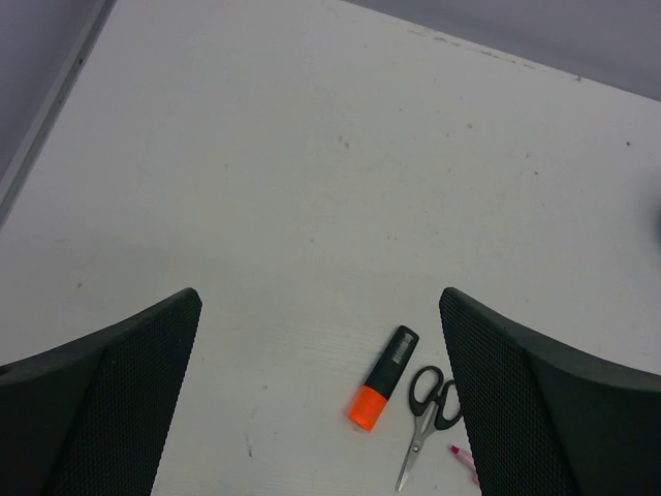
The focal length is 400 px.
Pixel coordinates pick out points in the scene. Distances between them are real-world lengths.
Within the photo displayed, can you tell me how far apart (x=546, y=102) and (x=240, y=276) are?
0.510 meters

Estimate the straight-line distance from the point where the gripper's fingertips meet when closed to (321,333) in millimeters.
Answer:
254

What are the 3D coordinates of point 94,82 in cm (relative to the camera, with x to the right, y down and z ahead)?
(-26.6, -18.5, 43.7)

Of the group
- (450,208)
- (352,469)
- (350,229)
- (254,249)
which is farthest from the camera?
(450,208)

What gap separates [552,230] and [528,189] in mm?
61

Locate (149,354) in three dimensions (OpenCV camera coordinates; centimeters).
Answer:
(-5.2, 2.9, 11.1)

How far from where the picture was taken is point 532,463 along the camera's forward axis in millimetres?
83

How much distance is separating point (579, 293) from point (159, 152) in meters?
0.509

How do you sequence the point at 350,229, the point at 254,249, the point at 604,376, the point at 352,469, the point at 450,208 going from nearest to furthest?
1. the point at 604,376
2. the point at 352,469
3. the point at 254,249
4. the point at 350,229
5. the point at 450,208

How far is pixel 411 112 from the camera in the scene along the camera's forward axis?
522mm

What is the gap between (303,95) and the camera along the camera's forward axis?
492 mm

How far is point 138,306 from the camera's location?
36.7 cm

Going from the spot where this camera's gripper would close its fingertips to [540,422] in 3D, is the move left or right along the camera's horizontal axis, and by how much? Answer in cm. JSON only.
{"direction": "right", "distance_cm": 4.9}

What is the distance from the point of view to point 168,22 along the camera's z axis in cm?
48.7

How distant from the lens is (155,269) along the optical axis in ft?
1.252

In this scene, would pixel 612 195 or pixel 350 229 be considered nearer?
pixel 350 229

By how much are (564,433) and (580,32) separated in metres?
0.719

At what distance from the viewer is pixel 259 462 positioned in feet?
1.131

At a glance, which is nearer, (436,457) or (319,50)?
(436,457)

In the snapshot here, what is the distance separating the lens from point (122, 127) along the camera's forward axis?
425 mm

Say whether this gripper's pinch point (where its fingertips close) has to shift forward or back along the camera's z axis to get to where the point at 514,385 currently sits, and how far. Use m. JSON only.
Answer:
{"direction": "back", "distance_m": 0.058}

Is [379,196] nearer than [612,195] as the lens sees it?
Yes

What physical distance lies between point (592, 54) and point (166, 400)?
0.768 metres

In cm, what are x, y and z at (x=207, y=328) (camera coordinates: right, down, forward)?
(-12.1, 7.2, 37.3)

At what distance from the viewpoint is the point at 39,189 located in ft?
1.258

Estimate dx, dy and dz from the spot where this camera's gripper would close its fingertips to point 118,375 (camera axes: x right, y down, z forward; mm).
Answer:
(-44, 5, -53)

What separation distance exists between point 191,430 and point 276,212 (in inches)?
8.73
